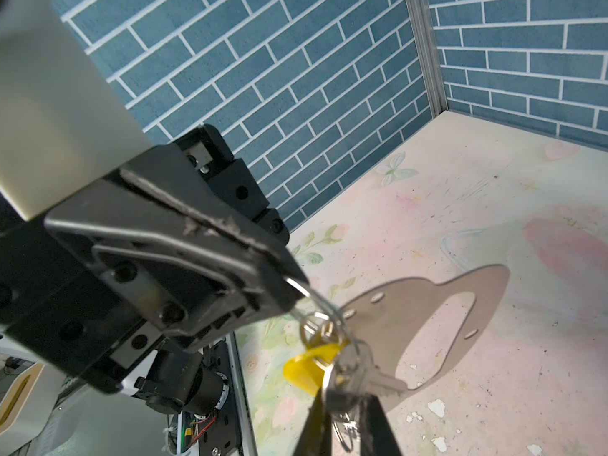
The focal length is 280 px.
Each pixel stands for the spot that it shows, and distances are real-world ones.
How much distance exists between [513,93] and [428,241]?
1.166 ft

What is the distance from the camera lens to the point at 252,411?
0.462 metres

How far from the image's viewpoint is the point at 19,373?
1.001 metres

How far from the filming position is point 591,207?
36.3 cm

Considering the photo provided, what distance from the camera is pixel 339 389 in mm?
86

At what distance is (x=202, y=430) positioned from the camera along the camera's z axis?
473 millimetres

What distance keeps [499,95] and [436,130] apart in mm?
146

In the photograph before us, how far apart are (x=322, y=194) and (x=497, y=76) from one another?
463 mm

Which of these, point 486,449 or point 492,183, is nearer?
point 486,449

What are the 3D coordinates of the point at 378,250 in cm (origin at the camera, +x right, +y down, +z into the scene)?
(14.8, 4.1, 53.1)

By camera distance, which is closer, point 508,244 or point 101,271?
point 101,271

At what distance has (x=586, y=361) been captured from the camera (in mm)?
268

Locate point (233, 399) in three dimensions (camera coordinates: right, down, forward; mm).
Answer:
(-113, 271, 485)

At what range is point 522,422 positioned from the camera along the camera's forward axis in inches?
10.58

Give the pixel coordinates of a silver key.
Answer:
[383, 381]

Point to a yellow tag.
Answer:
(306, 367)

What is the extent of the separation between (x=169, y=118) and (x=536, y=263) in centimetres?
66.9

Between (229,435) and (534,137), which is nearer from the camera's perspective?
(229,435)

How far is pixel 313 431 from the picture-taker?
0.233 ft
